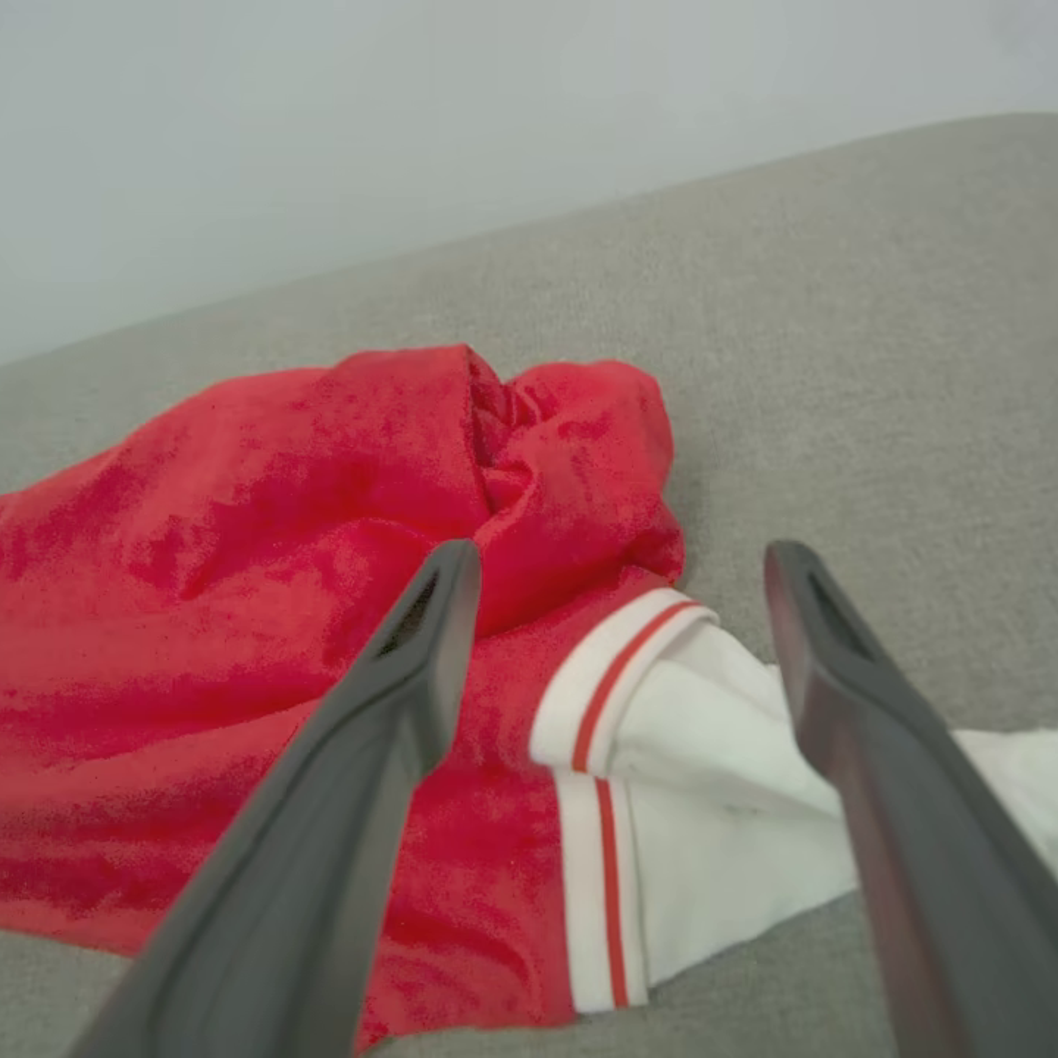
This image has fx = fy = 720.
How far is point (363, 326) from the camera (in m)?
0.378
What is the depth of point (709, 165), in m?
0.597
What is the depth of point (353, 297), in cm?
41.0
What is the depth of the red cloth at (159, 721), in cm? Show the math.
Actual size ≈ 17.1 cm
Opposite edges: (105, 948), (242, 379)
Apparent size = √((242 - 105)² + (948 - 379)²) = 585 px
Distance = focal length · actual size / apparent size = 720 · 17.1 / 585 = 21.0 cm
